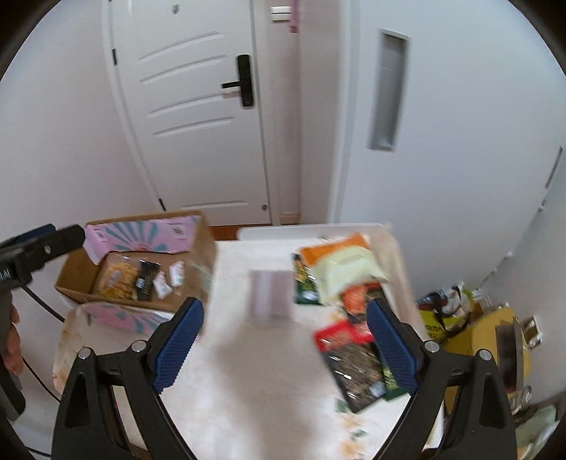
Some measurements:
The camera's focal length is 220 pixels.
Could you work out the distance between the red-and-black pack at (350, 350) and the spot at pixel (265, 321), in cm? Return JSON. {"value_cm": 12.9}
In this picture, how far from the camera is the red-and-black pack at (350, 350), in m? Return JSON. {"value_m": 0.269}
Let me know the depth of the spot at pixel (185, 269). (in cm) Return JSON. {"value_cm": 25.7}
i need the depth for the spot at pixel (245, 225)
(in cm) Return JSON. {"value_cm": 154.5}
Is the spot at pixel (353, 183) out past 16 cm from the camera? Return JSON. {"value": true}
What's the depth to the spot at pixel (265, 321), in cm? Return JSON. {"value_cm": 29.0}
